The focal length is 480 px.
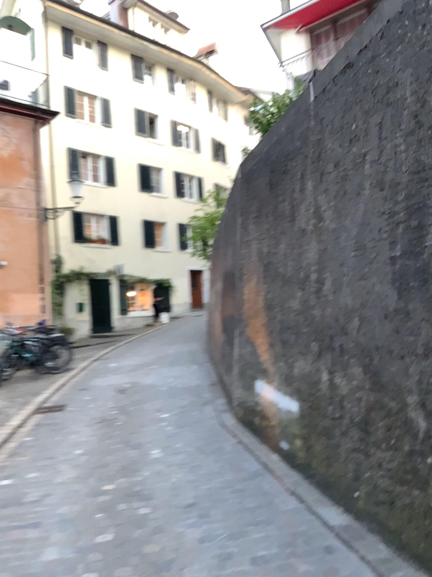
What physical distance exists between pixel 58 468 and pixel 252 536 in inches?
75.7

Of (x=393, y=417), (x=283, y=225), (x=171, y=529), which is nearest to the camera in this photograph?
(x=393, y=417)

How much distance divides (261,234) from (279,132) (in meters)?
0.90

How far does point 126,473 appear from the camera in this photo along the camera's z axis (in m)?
3.81

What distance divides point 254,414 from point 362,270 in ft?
7.00

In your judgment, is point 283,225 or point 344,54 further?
point 283,225

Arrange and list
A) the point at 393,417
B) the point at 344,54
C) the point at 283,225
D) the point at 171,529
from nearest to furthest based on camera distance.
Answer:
the point at 393,417 < the point at 171,529 < the point at 344,54 < the point at 283,225

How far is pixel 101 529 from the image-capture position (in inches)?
114

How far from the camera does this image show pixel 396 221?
255cm

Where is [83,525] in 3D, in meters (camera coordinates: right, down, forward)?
(-0.81, 1.49, 2.97)

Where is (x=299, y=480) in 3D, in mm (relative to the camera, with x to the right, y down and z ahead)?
(593, 1390, 3404)

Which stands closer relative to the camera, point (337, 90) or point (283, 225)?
point (337, 90)

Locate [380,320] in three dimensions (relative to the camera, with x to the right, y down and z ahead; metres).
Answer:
(0.90, 0.20, 2.62)

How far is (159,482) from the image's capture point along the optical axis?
3.60 m

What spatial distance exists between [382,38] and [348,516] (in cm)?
275

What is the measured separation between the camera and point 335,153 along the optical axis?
126 inches

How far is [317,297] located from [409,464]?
1.30 m

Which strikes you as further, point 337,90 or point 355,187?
point 337,90

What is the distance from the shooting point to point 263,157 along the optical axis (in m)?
4.59

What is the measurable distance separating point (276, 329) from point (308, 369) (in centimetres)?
68

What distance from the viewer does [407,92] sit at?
8.23 ft

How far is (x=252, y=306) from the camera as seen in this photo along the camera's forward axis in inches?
182

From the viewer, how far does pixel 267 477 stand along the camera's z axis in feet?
11.8
